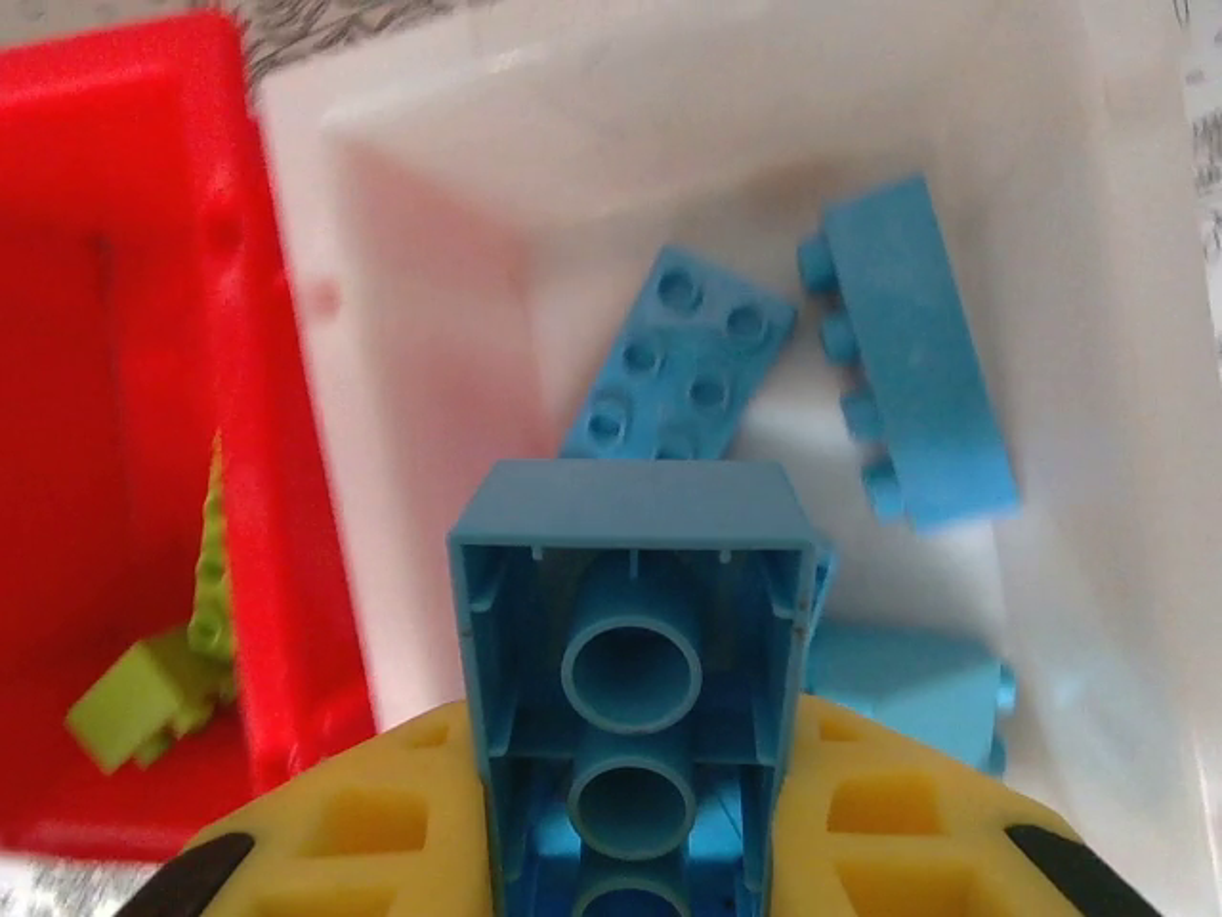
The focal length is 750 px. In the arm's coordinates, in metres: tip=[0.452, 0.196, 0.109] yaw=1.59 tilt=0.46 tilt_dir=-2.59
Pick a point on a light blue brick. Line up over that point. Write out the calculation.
Light blue brick: at (631, 575)
Spot straight below the gripper: (626, 742)
Offset right in the picture ≈ 0.005 m
Offset up in the picture ≈ 0.026 m
Picture right, in the arm's axes = (cos(yaw), sin(yaw)) = (cos(1.59), sin(1.59)) = (-0.019, 1.000)
Picture up, in the arm's axes = (-sin(yaw), cos(yaw)) = (-1.000, -0.019)
Move = offset right × picture right + offset up × picture up = 0.005 × (-0.019, 1.000) + 0.026 × (-1.000, -0.019) = (-0.026, 0.005) m
Goal = tip + move = (0.452, 0.196) + (-0.026, 0.005) = (0.426, 0.201) m
Length of the move = √((-0.026)² + 0.005²) = 0.026 m
Lined up already (within 0.02 m)? 0.026 ≥ 0.02, so no
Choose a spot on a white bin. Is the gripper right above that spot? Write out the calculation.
White bin: at (442, 172)
Spot straight below the gripper: (626, 742)
Offset right in the picture ≈ -0.041 m
Offset up in the picture ≈ 0.086 m
Picture right, in the arm's axes = (cos(yaw), sin(yaw)) = (cos(1.59), sin(1.59)) = (-0.019, 1.000)
Picture up, in the arm's axes = (-sin(yaw), cos(yaw)) = (-1.000, -0.019)
Move = offset right × picture right + offset up × picture up = -0.041 × (-0.019, 1.000) + 0.086 × (-1.000, -0.019) = (-0.085, -0.043) m
Goal = tip + move = (0.452, 0.196) + (-0.085, -0.043) = (0.367, 0.153) m
Length of the move = √((-0.085)² + (-0.043)²) = 0.095 m
Lined up (within 0.02 m)? 0.095 ≥ 0.02, so no
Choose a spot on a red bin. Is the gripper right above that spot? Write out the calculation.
Red bin: at (115, 287)
Spot straight below the gripper: (626, 742)
Offset right in the picture ≈ -0.169 m
Offset up in the picture ≈ 0.082 m
Picture right, in the arm's axes = (cos(yaw), sin(yaw)) = (cos(1.59), sin(1.59)) = (-0.019, 1.000)
Picture up, in the arm's axes = (-sin(yaw), cos(yaw)) = (-1.000, -0.019)
Move = offset right × picture right + offset up × picture up = -0.169 × (-0.019, 1.000) + 0.082 × (-1.000, -0.019) = (-0.079, -0.171) m
Goal = tip + move = (0.452, 0.196) + (-0.079, -0.171) = (0.373, 0.025) m
Length of the move = √((-0.079)² + (-0.171)²) = 0.188 m
Lined up (within 0.02 m)? 0.188 ≥ 0.02, so no
